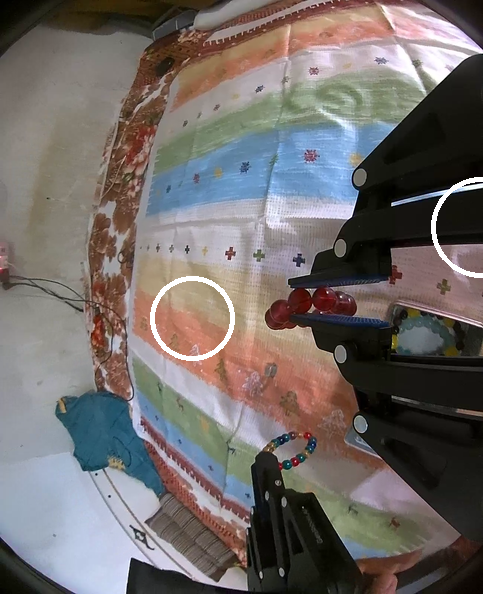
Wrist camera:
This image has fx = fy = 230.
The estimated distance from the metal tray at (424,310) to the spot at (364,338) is 168 mm.
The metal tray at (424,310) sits 168 mm from the camera.
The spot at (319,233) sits 244 mm from the camera.
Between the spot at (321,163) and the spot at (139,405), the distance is 765 mm.
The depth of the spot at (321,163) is 233 mm.
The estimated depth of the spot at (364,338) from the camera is 67 mm.
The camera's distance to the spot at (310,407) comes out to 257 mm.
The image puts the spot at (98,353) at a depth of 752 mm.
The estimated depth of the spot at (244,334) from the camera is 325 mm.
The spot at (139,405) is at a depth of 615 mm.
